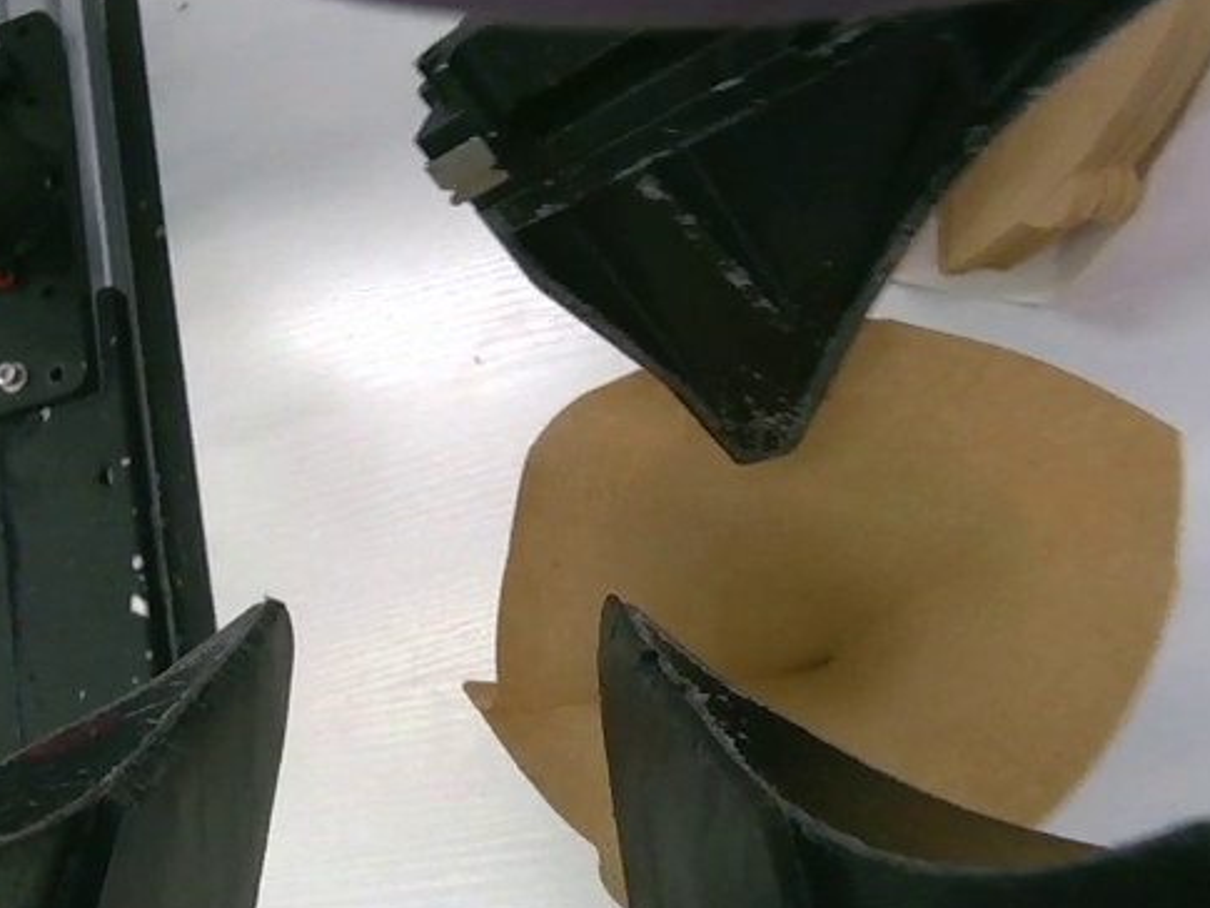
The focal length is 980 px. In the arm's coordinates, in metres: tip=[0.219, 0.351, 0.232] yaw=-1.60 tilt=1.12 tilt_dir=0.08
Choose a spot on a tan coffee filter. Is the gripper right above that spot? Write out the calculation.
Tan coffee filter: pixel (936, 584)
Going straight down, the gripper lands at: (498, 646)
Offset right in the image ≈ 0.084 m
Offset up in the image ≈ 0.010 m
Image right, in the arm's axes = (cos(yaw), sin(yaw)) = (cos(-1.60), sin(-1.60)) = (-0.029, -1.000)
Image up, in the arm's axes = (-sin(yaw), cos(yaw)) = (1.000, -0.029)
Move = offset right × image right + offset up × image up = 0.084 × (-0.029, -1.000) + 0.010 × (1.000, -0.029) = (0.008, -0.084) m
Goal = tip + move = (0.219, 0.351) + (0.008, -0.084) = (0.227, 0.267) m
Distance to move = √(0.008² + (-0.084)²) = 0.084 m
Lined up (within 0.02 m)? 0.084 ≥ 0.02, so no
